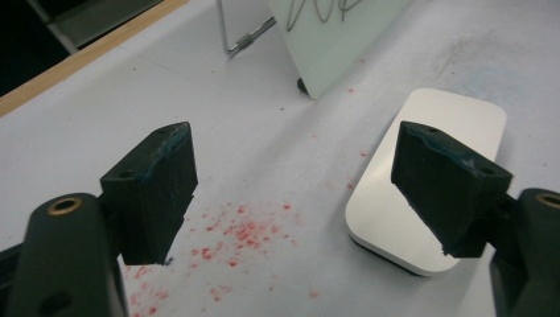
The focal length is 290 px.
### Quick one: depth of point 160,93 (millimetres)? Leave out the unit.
296

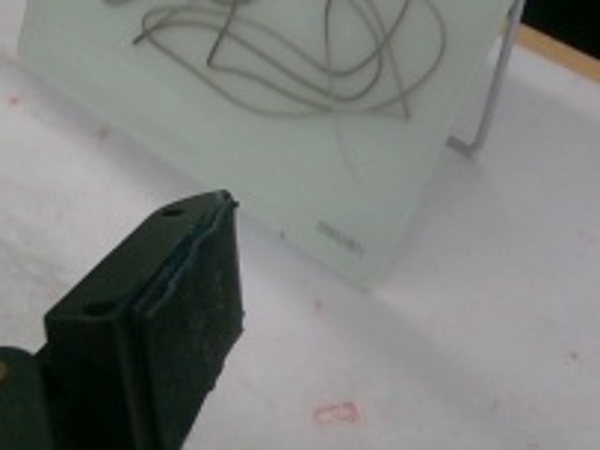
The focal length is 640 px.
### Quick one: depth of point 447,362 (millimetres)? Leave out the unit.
230

